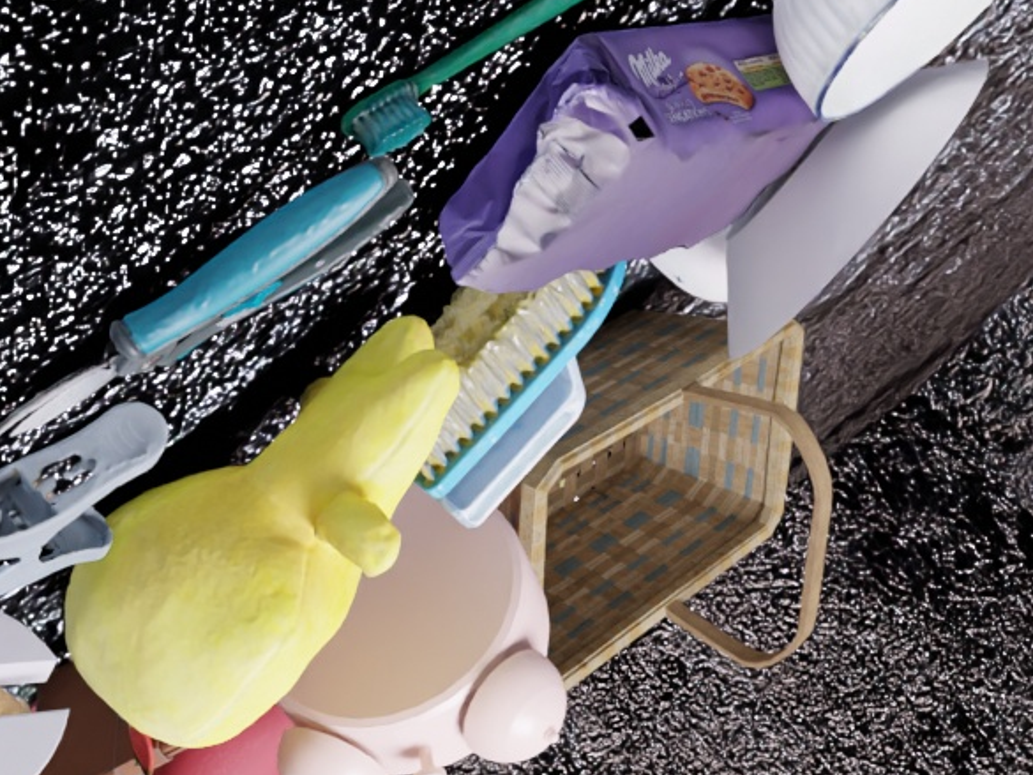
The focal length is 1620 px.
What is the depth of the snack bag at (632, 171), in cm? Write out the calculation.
Opposite edges: (439, 228), (824, 127)
True size parallel to the image plane ≈ 15.7 cm
Apparent size = √((824 − 439)² + (228 − 127)²) = 398 px
Depth = focal length × true size ÷ apparent size = 1620 × 15.7 ÷ 398 = 63.9 cm
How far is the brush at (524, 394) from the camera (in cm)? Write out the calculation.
Opposite edges: (549, 282), (472, 527)
True size parallel to the image plane ≈ 11.1 cm
Apparent size = √((549 − 472)² + (527 − 282)²) = 257 px
Depth = focal length × true size ÷ apparent size = 1620 × 11.1 ÷ 257 = 70.0 cm
